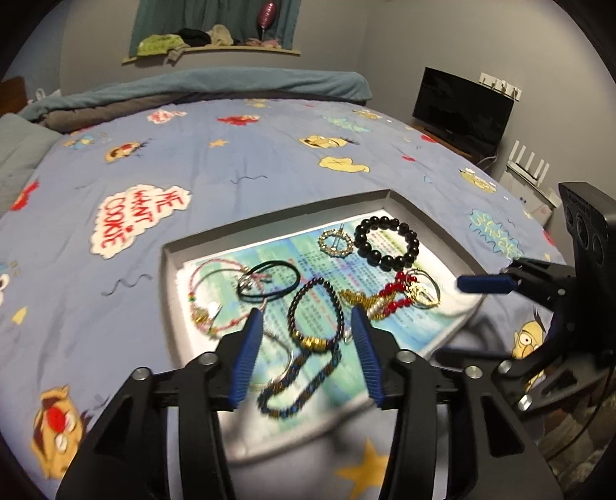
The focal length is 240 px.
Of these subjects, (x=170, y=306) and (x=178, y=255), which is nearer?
(x=170, y=306)

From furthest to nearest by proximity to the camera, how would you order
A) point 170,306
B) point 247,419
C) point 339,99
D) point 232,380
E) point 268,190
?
point 339,99
point 268,190
point 170,306
point 247,419
point 232,380

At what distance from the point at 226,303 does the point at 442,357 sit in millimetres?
173

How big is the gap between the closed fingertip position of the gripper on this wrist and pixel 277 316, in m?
0.069

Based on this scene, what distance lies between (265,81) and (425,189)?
0.906 m

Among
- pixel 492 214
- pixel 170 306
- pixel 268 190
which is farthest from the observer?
pixel 492 214

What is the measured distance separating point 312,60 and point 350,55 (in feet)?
1.483

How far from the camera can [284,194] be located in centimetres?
32.7

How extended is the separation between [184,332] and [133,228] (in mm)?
167

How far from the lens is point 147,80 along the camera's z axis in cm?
62.4

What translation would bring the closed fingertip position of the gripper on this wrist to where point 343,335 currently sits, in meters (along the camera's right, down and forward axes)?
(0.030, 0.032, 0.056)

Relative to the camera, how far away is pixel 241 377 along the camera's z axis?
0.073 meters

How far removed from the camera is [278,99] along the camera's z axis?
0.910m

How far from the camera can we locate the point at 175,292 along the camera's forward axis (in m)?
0.186

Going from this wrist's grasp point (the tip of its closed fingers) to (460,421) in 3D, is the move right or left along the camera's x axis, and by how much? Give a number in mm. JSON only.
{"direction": "right", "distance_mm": 49}

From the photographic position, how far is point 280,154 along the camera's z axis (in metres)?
0.430

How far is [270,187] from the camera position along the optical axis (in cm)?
33.5

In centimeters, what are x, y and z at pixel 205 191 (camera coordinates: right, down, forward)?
(-14.6, -8.9, 30.9)

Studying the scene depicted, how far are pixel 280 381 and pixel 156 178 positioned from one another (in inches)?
14.14

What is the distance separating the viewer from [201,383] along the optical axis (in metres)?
0.061

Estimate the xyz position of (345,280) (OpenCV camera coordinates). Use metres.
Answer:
(0.037, 0.026, 0.230)

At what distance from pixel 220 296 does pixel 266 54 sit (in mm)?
2310

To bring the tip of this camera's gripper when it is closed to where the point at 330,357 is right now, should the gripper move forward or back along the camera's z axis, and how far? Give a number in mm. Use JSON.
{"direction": "forward", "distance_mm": 40}

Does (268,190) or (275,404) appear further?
(268,190)

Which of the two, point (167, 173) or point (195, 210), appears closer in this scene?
point (195, 210)

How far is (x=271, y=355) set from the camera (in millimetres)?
167

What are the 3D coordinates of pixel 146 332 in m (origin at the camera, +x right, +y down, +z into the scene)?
(-0.135, 0.066, 0.157)
